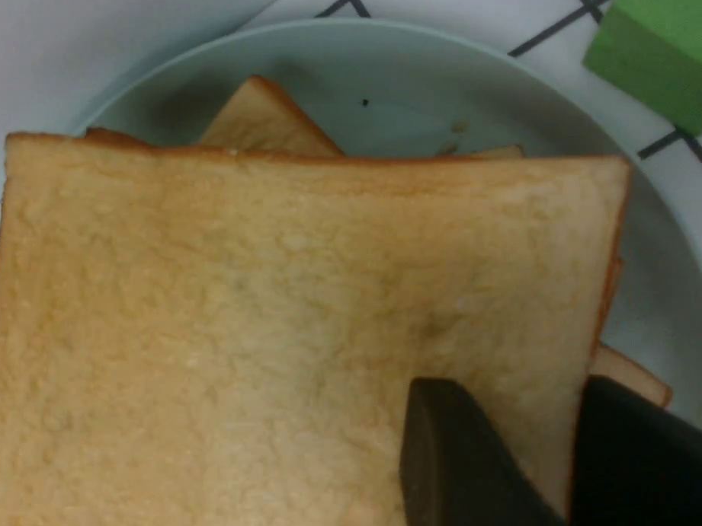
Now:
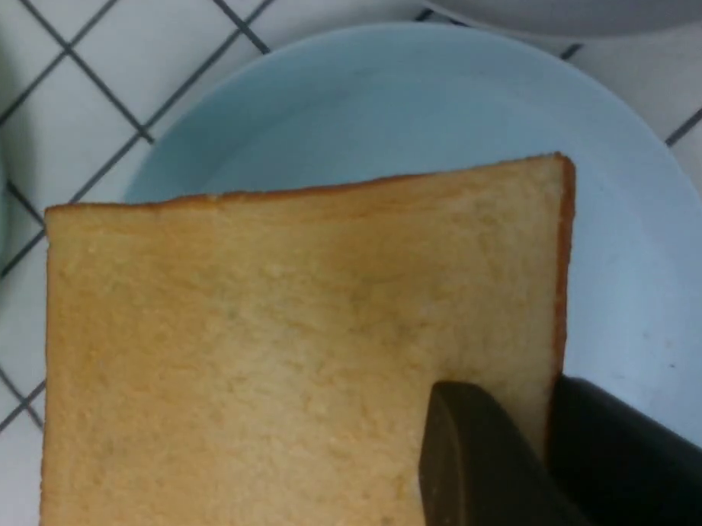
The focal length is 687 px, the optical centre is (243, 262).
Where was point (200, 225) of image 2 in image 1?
moved
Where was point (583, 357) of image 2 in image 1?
out of view
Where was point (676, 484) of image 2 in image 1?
on the gripper
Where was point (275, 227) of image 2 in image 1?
moved
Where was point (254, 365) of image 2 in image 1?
moved
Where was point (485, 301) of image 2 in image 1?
moved
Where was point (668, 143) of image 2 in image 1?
out of view
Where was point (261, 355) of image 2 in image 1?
moved
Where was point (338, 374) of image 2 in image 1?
moved
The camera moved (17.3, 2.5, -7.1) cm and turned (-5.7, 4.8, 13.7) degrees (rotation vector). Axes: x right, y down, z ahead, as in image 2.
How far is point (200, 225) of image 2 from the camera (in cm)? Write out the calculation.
Same point in image 1: it moved, so can't triangulate
Estimated depth ≈ 11.7 cm
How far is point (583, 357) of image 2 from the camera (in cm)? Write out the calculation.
Same point in image 1: out of view, so can't triangulate
Estimated depth ≈ 21.1 cm
